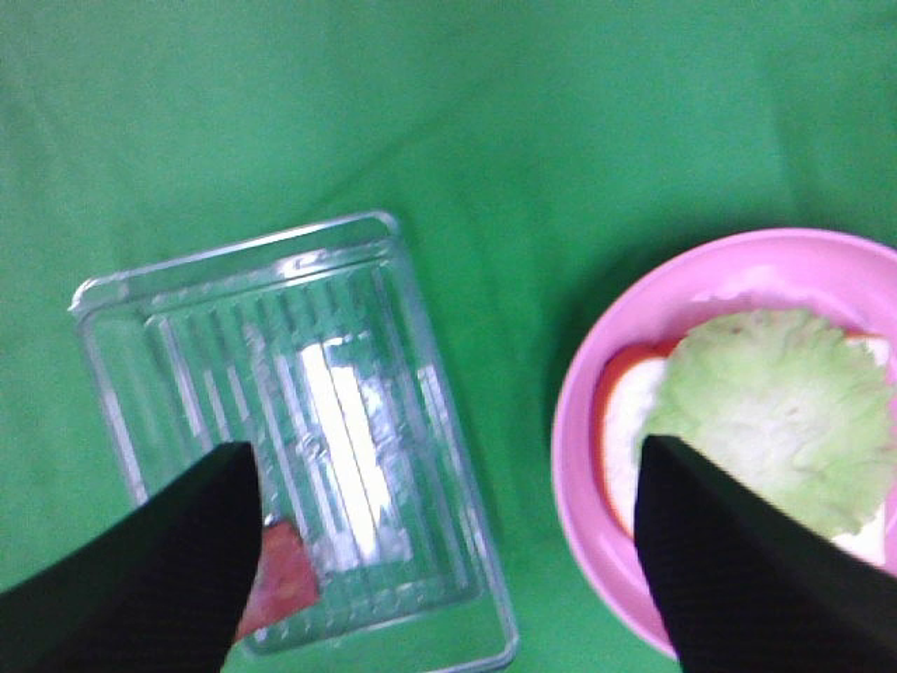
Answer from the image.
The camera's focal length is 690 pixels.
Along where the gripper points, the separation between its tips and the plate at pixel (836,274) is 0.20 metres.
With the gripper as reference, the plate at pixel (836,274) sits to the right.
